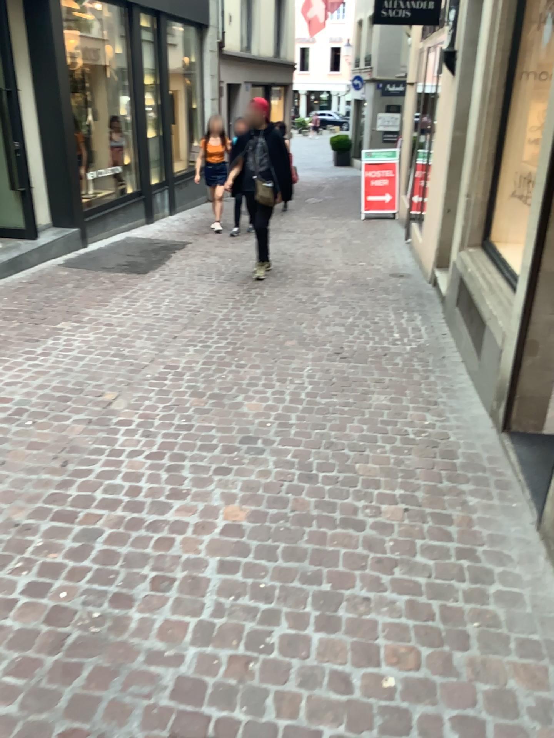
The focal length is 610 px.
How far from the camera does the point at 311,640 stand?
6.14 ft

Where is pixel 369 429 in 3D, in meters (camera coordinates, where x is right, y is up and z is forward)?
(0.49, -0.36, 3.20)

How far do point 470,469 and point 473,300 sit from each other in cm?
168

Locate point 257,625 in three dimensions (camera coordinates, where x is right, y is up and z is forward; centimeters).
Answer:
(-6, -84, 193)

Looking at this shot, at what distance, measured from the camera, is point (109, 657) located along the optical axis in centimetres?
181

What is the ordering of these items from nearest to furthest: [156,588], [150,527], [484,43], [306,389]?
[156,588], [150,527], [306,389], [484,43]

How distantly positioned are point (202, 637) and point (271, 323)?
3297 millimetres

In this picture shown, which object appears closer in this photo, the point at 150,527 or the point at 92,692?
the point at 92,692

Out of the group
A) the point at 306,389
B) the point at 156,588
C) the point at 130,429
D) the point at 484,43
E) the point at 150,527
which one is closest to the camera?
the point at 156,588

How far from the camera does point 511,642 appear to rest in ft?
6.09

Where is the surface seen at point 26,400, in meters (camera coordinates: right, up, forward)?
(-1.43, -0.23, 3.50)

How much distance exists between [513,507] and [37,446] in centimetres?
222

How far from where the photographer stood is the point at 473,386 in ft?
12.1

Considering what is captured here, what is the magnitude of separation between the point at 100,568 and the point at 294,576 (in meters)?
0.69

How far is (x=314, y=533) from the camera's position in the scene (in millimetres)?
2373

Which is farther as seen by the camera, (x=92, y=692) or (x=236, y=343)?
(x=236, y=343)

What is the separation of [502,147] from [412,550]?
11.1ft

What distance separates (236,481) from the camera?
8.95ft

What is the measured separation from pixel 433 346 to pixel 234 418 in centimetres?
181

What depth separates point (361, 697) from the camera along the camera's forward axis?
1.69m

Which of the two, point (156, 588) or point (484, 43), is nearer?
point (156, 588)

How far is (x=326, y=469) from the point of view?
2.82 m

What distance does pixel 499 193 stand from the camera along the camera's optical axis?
4.58 metres
